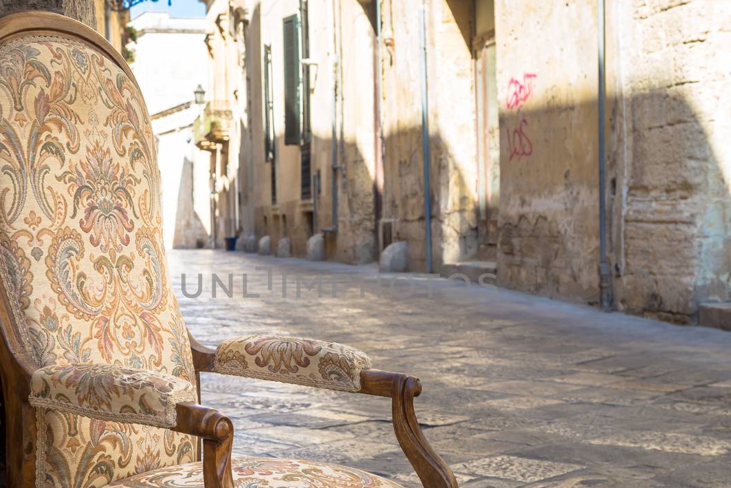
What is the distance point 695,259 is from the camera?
692cm

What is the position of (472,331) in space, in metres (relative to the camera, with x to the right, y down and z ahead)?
(0.67, 0.55, 6.86)

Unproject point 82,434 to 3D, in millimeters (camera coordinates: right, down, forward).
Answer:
(-456, 307, 1742)

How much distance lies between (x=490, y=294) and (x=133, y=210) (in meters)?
7.60

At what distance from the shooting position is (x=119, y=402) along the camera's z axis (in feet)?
4.98

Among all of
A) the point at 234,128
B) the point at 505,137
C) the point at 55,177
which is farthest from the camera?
the point at 234,128

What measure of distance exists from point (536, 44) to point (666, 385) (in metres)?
4.97

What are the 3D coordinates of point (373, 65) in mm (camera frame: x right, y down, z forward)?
(100, -2402, 14820)

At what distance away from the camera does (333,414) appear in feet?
14.1

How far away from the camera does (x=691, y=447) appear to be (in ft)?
11.8

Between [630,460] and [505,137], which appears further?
[505,137]

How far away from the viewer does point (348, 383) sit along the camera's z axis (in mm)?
1856

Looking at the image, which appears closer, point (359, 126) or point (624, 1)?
point (624, 1)

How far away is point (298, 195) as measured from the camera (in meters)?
18.8

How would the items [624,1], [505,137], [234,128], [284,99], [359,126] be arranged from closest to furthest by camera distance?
[624,1], [505,137], [359,126], [284,99], [234,128]

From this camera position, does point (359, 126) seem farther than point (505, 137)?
Yes

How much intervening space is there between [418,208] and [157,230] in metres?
10.2

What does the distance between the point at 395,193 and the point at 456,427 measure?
29.6 ft

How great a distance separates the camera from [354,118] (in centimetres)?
1498

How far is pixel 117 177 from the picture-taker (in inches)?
76.2

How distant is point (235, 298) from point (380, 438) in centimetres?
608

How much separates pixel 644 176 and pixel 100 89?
235 inches

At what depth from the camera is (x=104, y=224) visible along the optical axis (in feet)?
6.17
